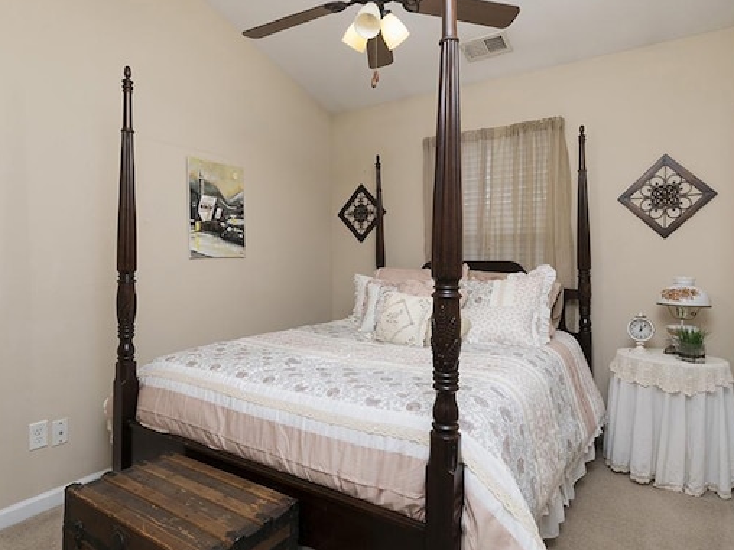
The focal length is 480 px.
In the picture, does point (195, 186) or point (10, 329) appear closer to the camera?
point (10, 329)

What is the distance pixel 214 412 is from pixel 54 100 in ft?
5.96

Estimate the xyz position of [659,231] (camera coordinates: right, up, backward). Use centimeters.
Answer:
(179, 27, -284)

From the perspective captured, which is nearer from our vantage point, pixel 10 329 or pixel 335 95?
pixel 10 329

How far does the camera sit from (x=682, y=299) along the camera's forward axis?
2.50m

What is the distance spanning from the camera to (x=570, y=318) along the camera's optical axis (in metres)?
3.14

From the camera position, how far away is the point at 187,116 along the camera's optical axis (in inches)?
121

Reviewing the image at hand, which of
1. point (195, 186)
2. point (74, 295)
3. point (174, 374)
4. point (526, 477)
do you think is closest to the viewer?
point (526, 477)

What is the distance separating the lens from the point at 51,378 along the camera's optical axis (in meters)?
2.48

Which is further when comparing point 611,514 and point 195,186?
point 195,186

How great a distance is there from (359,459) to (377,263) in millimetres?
2453

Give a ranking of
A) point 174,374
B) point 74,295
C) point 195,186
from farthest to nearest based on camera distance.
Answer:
point 195,186
point 74,295
point 174,374

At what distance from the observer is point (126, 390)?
7.10 ft

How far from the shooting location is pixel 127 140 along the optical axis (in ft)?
7.12

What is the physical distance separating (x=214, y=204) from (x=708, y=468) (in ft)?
10.6

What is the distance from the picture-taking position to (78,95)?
2540 millimetres

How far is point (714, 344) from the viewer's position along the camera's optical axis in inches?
107

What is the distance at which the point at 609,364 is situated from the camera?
3031 mm

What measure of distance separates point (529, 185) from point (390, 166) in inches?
46.9

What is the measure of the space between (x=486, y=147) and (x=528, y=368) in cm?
190

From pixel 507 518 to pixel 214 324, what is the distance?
2.45 metres

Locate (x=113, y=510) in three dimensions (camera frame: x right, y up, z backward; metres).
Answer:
(-0.76, -0.71, -1.49)

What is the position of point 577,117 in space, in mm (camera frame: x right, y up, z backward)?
(1399, 1049, -3095)
